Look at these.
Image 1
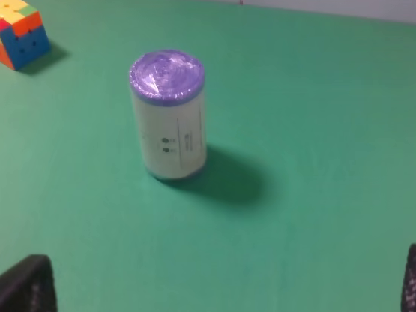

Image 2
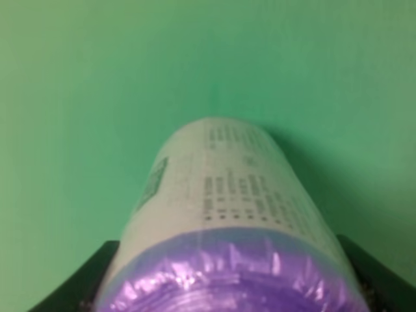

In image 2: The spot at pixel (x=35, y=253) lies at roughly 20.9 centimetres from the camera.
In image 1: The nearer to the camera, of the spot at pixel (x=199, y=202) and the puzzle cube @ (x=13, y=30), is the spot at pixel (x=199, y=202).
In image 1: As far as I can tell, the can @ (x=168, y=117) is 37.3 centimetres from the camera.
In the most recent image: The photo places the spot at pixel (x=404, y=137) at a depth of 18.8 centimetres.
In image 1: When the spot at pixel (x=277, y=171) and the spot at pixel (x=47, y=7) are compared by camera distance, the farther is the spot at pixel (x=47, y=7).
